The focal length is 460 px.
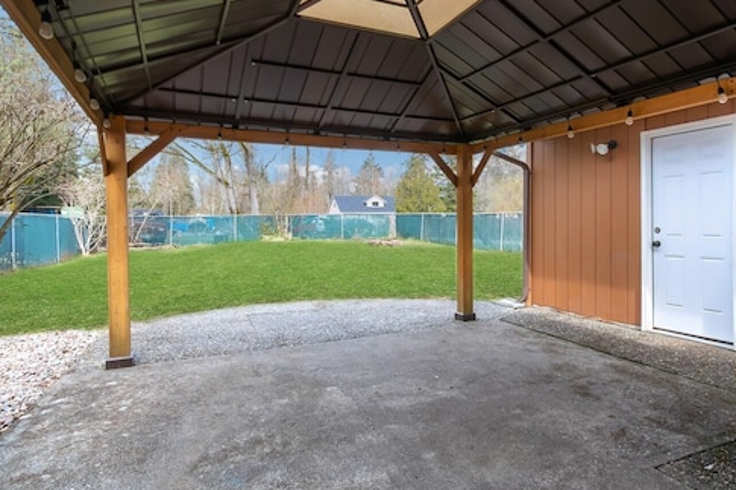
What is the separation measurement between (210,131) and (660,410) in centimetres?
472

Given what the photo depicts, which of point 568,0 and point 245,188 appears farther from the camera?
point 245,188

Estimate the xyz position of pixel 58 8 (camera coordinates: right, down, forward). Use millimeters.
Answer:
(-1622, -1255, 2596)

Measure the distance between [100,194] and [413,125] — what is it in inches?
475

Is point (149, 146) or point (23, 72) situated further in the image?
point (23, 72)

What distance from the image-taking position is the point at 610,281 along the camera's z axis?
532 cm

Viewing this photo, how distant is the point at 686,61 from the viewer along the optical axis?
3.51 meters

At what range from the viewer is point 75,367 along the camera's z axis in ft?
14.5

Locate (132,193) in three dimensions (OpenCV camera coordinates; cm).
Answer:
(-895, -200, 1865)

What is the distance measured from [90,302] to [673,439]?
793 centimetres

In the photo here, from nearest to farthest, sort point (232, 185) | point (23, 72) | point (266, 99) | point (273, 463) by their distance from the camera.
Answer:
1. point (273, 463)
2. point (266, 99)
3. point (23, 72)
4. point (232, 185)

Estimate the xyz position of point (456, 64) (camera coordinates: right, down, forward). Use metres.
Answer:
(0.91, -1.85, 4.60)

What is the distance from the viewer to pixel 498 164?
70.8ft

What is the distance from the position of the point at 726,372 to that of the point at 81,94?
5426 millimetres

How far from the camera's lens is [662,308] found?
4.77 m

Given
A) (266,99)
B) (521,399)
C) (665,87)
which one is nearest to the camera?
(521,399)

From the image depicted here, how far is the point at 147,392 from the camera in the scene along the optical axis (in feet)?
12.1

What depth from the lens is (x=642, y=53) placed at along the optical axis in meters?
3.58

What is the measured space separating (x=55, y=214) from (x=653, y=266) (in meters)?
13.9

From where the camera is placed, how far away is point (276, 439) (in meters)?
2.79

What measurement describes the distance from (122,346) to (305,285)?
493cm

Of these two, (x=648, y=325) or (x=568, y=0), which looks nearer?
(x=568, y=0)

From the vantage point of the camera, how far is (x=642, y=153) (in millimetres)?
4878
